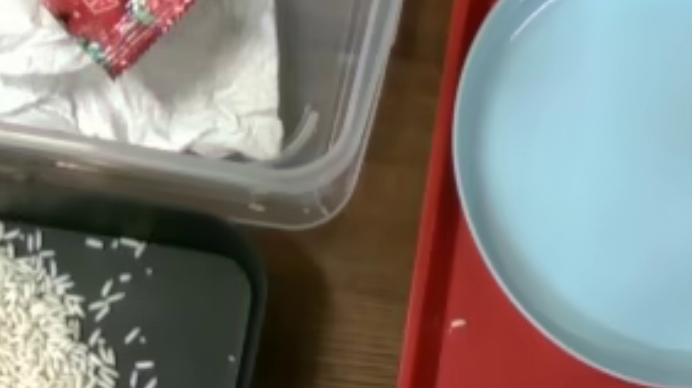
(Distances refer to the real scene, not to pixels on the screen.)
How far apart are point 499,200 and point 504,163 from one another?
0.015 metres

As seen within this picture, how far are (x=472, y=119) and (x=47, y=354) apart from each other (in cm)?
17.1

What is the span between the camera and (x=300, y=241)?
1.010 feet

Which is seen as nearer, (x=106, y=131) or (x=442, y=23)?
(x=106, y=131)

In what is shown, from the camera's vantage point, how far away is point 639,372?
0.923ft

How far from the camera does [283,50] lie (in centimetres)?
31.5

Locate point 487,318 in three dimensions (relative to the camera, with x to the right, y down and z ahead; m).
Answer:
(0.054, 0.047, 0.298)

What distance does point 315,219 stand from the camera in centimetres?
30.1

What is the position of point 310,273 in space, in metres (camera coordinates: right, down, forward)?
(-0.012, 0.030, 0.306)

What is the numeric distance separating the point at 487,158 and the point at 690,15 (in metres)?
0.108

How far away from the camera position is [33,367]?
0.971 feet

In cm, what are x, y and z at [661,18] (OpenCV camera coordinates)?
(13.0, -7.3, 31.6)

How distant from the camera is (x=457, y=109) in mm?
295

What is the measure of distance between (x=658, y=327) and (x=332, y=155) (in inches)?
5.56

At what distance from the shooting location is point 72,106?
0.299m

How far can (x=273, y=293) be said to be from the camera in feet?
1.000

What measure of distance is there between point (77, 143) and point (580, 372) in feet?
0.637

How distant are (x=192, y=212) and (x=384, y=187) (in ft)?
0.231

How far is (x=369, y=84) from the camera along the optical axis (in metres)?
0.308

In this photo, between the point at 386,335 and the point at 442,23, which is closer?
the point at 386,335
